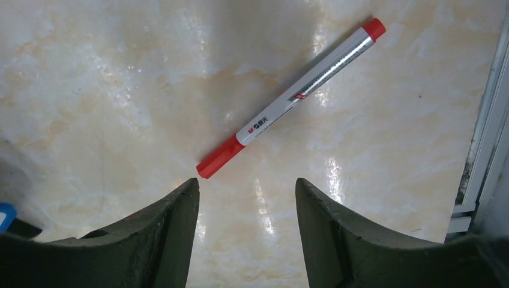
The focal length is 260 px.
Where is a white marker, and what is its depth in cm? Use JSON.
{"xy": [365, 36], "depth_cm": 12.7}
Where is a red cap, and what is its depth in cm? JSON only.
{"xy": [218, 158], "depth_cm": 17.7}
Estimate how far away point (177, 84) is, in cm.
15.7
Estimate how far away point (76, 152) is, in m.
0.189
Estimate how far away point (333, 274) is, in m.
0.076
